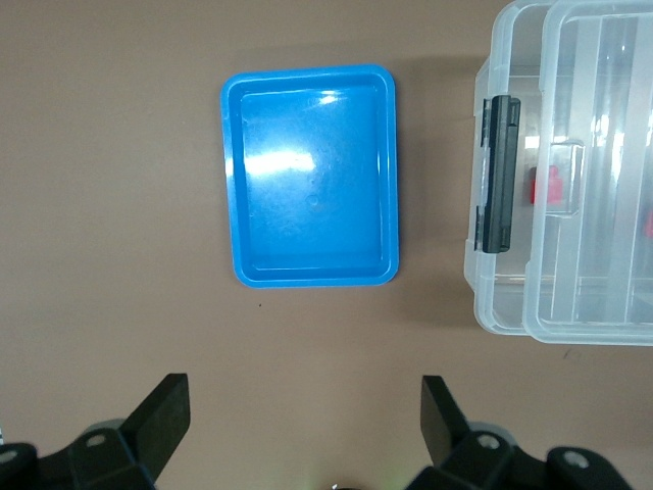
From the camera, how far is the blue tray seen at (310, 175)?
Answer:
0.630 m
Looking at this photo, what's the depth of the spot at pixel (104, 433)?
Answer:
0.111 m
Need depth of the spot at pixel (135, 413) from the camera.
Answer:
0.121 m
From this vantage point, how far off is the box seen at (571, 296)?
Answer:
0.475 m
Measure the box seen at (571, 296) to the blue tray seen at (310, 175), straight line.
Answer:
0.399 m
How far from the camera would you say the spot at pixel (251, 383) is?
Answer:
0.692 m
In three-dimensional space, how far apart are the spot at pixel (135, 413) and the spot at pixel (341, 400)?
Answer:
0.609 m
